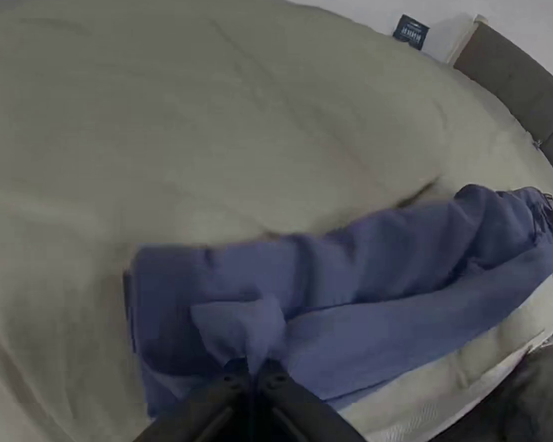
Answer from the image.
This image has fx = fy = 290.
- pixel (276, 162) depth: 23.8cm
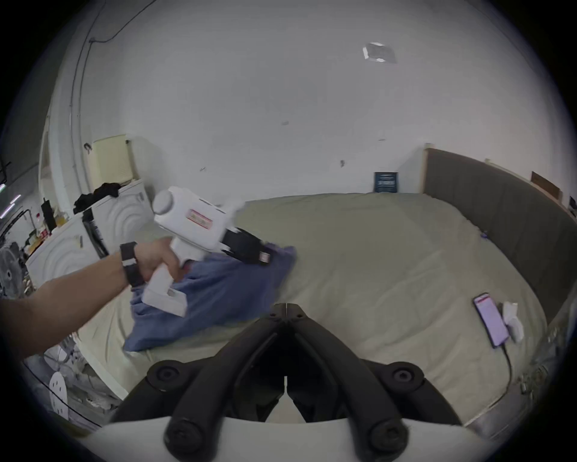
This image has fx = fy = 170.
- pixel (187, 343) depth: 28.6cm
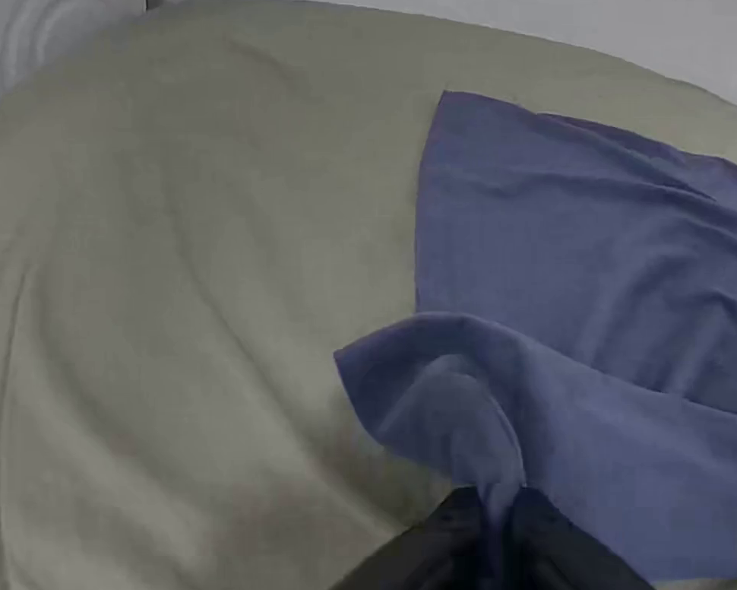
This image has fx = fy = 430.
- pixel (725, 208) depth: 25.4cm
